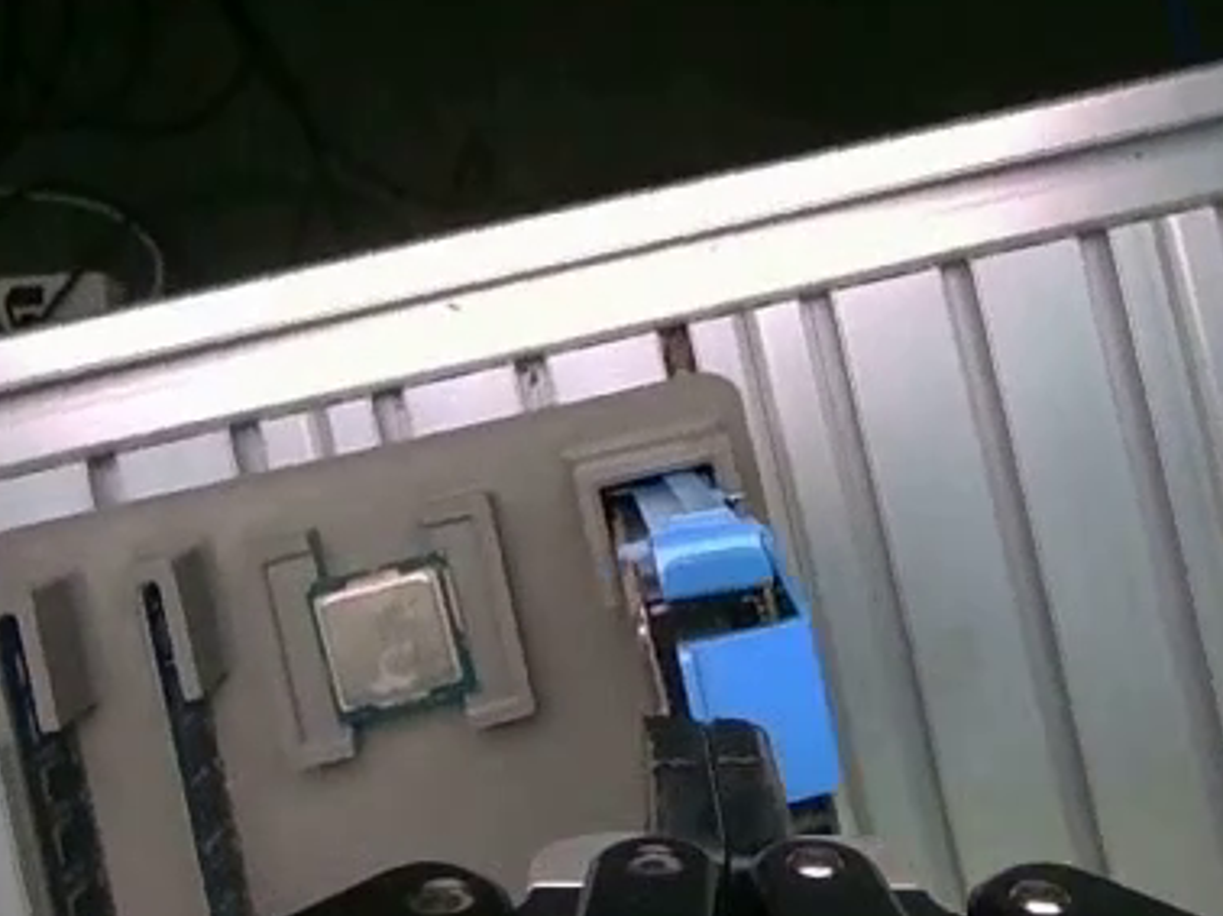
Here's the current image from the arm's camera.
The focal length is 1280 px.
[request] Planning a pinch grasp: is the square silver processor chip located at column 389, row 636 narrower than the 0.93 in finger gap?
A. No
B. Yes
[reply] A
